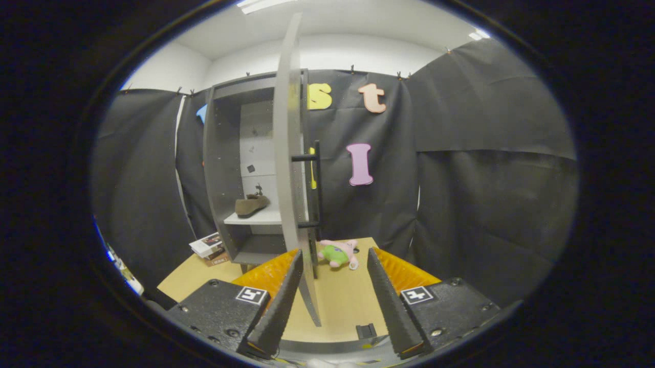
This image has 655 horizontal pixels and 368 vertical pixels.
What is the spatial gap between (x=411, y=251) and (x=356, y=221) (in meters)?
0.54

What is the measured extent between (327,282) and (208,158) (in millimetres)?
727

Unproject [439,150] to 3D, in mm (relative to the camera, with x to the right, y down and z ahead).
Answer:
(610, -235, 774)

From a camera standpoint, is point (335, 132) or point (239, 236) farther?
point (335, 132)

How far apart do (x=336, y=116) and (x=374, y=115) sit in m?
0.24

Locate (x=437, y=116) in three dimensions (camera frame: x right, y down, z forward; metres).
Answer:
(0.606, -0.458, 0.723)

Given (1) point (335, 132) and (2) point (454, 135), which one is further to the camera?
(1) point (335, 132)

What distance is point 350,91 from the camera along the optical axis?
933 millimetres

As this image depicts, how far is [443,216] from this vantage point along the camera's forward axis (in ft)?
2.58

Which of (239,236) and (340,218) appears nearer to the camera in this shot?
(239,236)

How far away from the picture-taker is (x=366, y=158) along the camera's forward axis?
3.290ft

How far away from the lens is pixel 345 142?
3.258 ft

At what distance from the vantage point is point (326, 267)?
696 mm

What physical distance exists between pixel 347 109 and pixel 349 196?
64.8cm

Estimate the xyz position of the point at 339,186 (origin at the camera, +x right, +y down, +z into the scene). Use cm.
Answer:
(4.5, 0.6, 103.4)

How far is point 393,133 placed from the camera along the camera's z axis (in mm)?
979

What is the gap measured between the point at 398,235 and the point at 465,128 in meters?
0.93

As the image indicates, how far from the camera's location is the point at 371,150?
0.99 meters

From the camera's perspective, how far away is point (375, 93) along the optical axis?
3.023 feet

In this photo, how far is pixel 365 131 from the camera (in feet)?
3.22

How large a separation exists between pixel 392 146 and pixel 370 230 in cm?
67.3
